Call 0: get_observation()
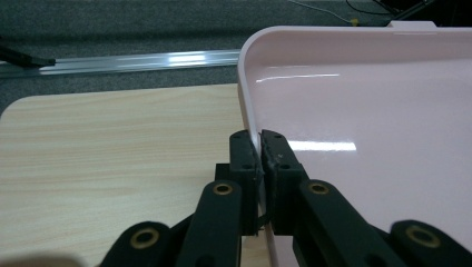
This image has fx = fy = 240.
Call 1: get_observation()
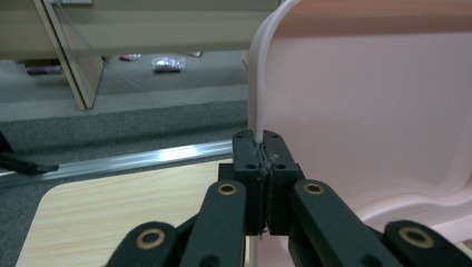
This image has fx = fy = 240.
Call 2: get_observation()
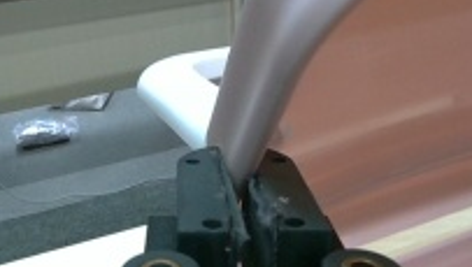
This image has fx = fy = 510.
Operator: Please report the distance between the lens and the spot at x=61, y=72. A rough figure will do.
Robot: around 1454 mm
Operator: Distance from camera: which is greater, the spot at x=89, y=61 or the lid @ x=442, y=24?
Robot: the spot at x=89, y=61
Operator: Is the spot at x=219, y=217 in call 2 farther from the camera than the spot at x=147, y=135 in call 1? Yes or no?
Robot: no
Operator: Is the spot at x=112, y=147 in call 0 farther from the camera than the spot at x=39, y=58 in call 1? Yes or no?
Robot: no
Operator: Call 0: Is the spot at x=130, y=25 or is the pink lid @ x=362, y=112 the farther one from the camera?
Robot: the spot at x=130, y=25
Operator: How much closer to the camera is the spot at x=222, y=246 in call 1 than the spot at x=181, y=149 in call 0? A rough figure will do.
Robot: 194 mm
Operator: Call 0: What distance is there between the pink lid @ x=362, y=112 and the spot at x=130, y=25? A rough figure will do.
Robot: around 1247 mm
